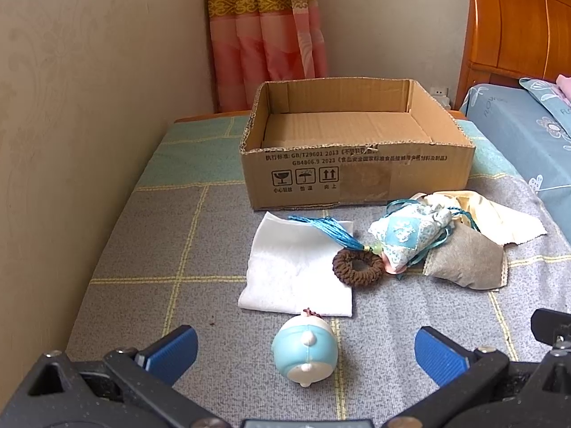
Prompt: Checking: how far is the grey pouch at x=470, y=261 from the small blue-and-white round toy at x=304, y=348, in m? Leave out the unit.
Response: 0.176

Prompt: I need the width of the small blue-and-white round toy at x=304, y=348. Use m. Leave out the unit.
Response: 0.045

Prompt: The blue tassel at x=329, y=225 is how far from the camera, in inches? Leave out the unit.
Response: 11.9

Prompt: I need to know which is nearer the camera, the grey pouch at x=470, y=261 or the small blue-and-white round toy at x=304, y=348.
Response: small blue-and-white round toy

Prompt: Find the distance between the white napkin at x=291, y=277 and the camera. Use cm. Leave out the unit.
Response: 30.0

